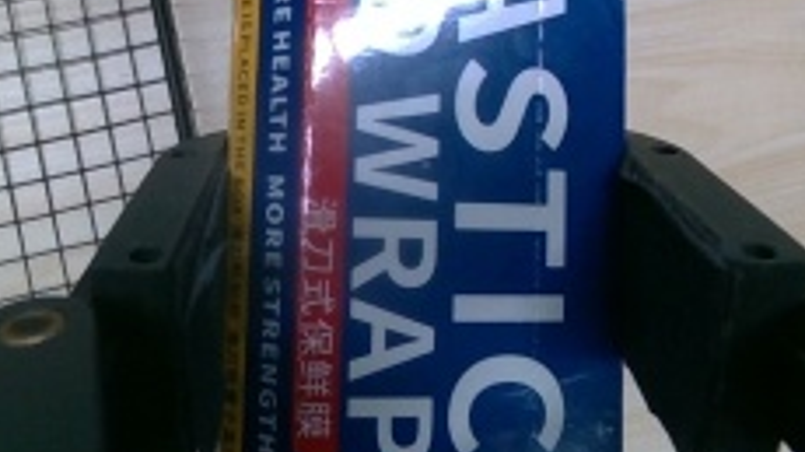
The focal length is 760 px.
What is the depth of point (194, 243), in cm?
7.8
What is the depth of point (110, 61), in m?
0.273
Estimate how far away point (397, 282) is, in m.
0.087
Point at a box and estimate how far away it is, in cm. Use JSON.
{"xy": [425, 429], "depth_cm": 8.6}
